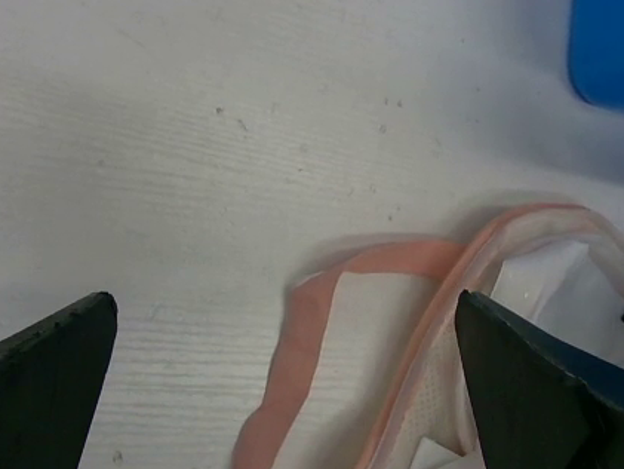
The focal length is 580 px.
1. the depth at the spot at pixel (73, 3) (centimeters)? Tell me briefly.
From where the picture was taken, the spot at pixel (73, 3) is about 22.8 cm away.
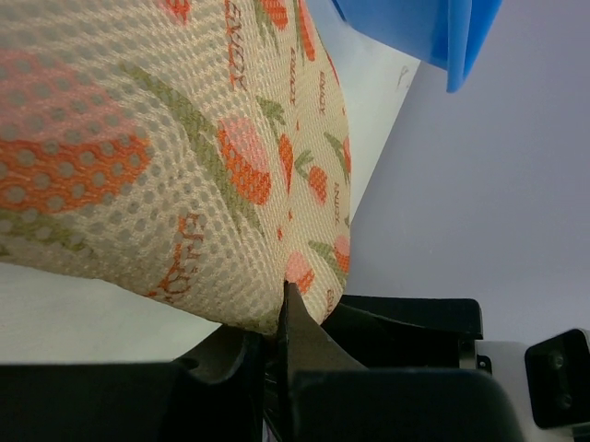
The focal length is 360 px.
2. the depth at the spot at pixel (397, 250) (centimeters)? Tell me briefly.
From where the picture was taken, the spot at pixel (397, 250) is about 75.9 cm away.
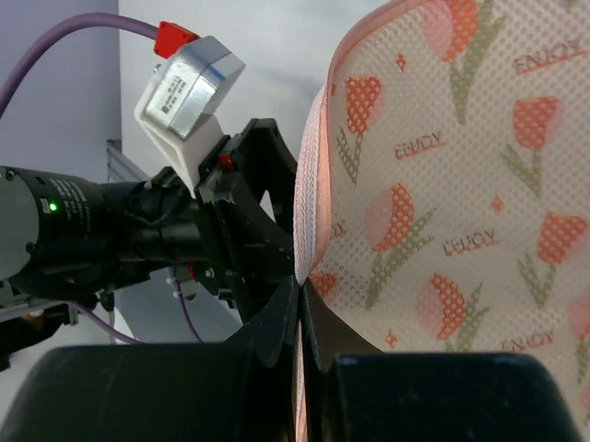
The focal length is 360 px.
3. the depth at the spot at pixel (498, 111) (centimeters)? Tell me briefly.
From where the picture was taken, the spot at pixel (498, 111) is about 16.4 cm away.
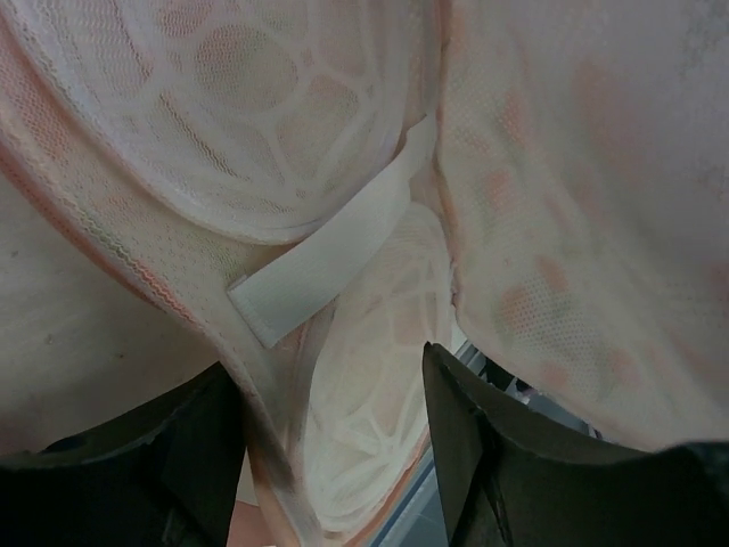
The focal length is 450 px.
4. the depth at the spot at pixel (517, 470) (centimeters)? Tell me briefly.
From where the picture was taken, the spot at pixel (517, 470) is about 6.7 cm away.
